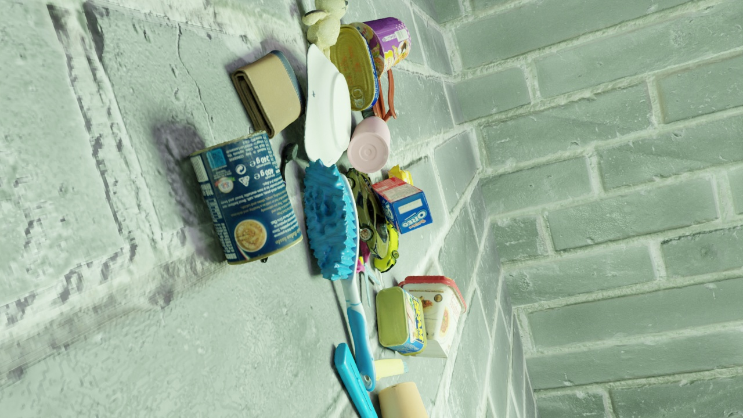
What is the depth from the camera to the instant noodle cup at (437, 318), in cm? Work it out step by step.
Edge pixels: (432, 275), (432, 357)
Actual size across the line of sight ≈ 15.0 cm
Size in the image = 357 − 275 = 82 px
Focal length ≈ 530 px
Depth = focal length × actual size / size in the image = 530 × 15.0 / 82 = 97.0 cm
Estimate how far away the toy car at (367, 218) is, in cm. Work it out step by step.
Edge pixels: (359, 171), (380, 258)
Actual size across the line of sight ≈ 14.5 cm
Size in the image = √((380 − 359)² + (258 − 171)²) = 89 px
Depth = focal length × actual size / size in the image = 530 × 14.5 / 89 = 86.3 cm
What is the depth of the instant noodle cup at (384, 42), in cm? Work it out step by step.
Edge pixels: (352, 23), (381, 75)
Actual size across the line of sight ≈ 11.2 cm
Size in the image = √((381 − 352)² + (75 − 23)²) = 60 px
Depth = focal length × actual size / size in the image = 530 × 11.2 / 60 = 98.9 cm
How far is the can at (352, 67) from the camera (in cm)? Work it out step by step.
Edge pixels: (340, 26), (373, 104)
Actual size across the line of sight ≈ 15.0 cm
Size in the image = √((373 − 340)² + (104 − 26)²) = 85 px
Depth = focal length × actual size / size in the image = 530 × 15.0 / 85 = 93.5 cm
